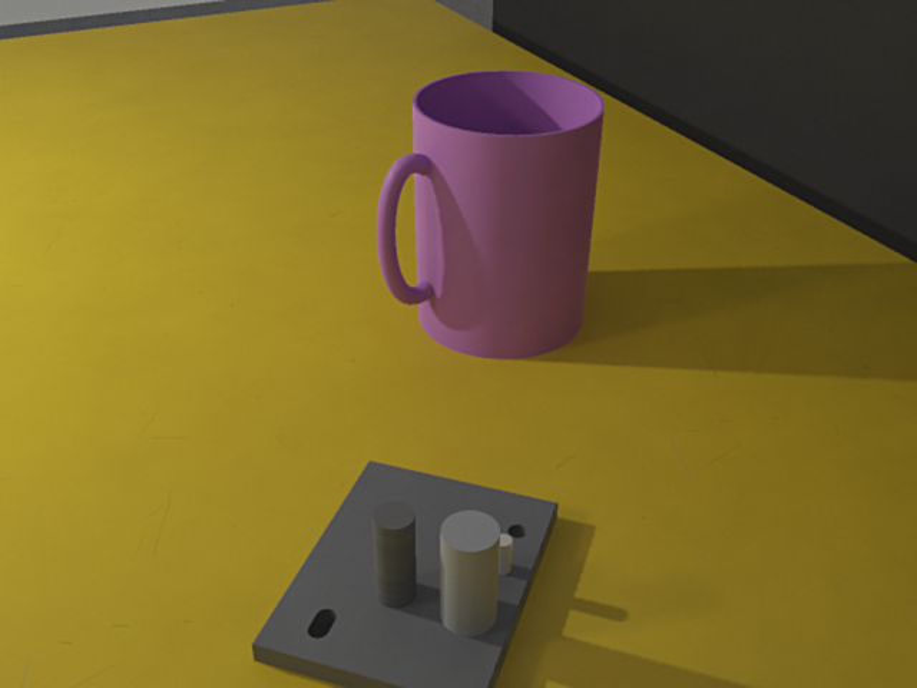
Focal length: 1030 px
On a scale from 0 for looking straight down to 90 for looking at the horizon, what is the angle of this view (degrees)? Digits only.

57

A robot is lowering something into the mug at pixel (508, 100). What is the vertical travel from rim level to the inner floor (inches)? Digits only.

5

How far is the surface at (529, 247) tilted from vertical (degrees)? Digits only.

1

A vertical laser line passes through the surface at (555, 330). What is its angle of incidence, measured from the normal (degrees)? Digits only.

89

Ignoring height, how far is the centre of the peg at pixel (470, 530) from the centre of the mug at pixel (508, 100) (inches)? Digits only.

9

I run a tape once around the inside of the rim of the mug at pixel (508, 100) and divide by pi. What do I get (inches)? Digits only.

4

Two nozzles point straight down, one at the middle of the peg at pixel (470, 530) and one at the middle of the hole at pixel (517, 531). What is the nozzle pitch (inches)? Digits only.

2

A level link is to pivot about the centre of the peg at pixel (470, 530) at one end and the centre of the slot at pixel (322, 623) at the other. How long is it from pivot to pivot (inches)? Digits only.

2

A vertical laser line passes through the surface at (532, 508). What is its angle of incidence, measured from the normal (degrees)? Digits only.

0

